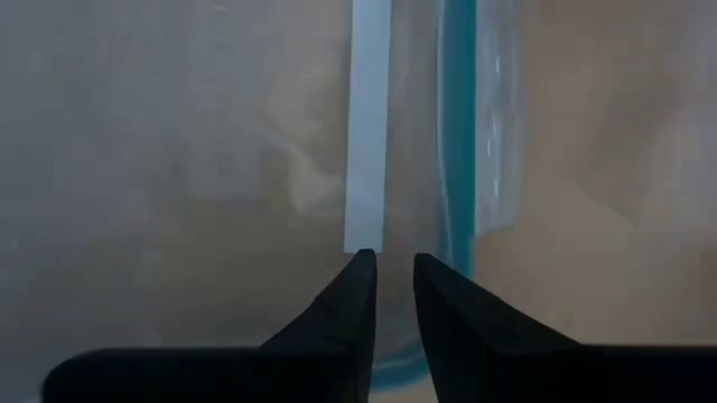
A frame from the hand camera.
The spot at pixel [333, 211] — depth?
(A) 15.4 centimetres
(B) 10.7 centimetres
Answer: (B)
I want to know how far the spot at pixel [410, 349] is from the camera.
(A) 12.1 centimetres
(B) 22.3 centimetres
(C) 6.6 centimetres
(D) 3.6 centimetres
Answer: (A)
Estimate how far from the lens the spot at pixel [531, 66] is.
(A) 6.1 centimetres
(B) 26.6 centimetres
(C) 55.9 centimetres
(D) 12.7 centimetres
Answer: (D)
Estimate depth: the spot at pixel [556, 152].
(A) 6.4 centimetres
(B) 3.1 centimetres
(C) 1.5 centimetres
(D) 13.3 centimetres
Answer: (D)
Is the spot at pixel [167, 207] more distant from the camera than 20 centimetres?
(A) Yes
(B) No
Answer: (B)
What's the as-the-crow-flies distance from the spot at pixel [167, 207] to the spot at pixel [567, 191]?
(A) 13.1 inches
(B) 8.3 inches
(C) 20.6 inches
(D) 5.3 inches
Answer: (D)
